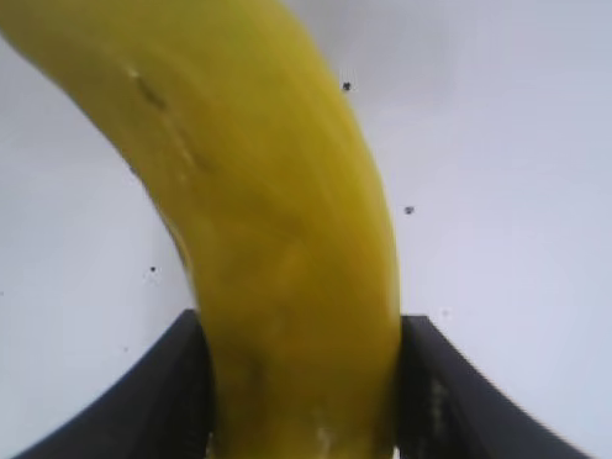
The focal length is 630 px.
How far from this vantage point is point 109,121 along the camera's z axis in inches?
4.02

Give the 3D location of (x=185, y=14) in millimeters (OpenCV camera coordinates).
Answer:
(-19, -33, 97)

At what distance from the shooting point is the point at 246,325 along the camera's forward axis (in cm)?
10.6

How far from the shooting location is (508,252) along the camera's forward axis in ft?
0.73

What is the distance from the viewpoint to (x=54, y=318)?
23.0cm

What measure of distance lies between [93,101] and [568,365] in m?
0.20

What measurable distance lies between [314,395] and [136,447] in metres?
0.04

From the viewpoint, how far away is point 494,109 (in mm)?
211

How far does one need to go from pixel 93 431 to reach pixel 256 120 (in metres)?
0.05

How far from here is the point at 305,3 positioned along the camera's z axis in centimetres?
20.1

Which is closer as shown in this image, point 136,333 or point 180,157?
point 180,157

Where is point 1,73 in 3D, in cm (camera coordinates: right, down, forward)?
(-10.0, -5.1, 20.7)

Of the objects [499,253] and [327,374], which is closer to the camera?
[327,374]

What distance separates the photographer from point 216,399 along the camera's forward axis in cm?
11.3

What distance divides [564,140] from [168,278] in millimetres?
145

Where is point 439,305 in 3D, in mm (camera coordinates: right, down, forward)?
(48, 27, 229)

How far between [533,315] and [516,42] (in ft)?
0.31

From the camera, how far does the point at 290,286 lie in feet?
0.34

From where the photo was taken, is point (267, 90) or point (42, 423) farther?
point (42, 423)

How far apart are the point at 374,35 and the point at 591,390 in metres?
0.15

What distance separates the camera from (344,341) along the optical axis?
0.11m
